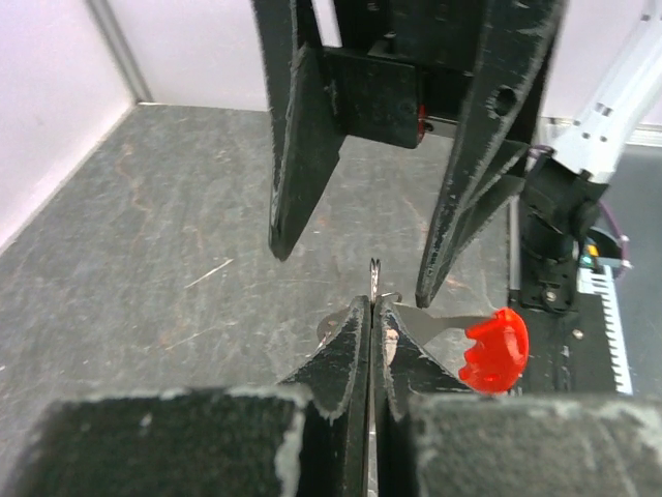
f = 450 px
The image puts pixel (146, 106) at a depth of 0.903m.
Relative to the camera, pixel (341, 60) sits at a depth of 0.192m.
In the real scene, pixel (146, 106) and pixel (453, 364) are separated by 0.759m, point to point.
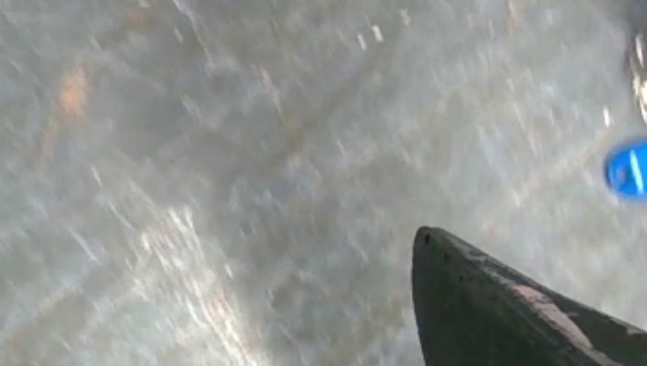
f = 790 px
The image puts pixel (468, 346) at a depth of 0.126m.
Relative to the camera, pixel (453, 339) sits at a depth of 0.132m.
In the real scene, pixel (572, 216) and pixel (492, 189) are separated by 0.036m, point to point.
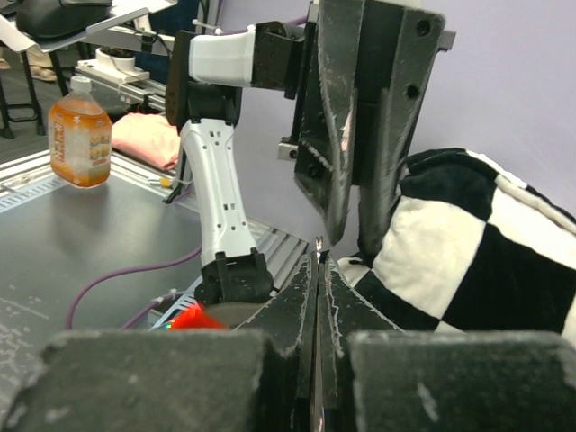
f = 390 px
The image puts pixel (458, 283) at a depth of 0.534m.
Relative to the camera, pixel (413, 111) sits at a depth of 0.183m.
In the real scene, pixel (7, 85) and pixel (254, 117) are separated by 2.756m, point to point.
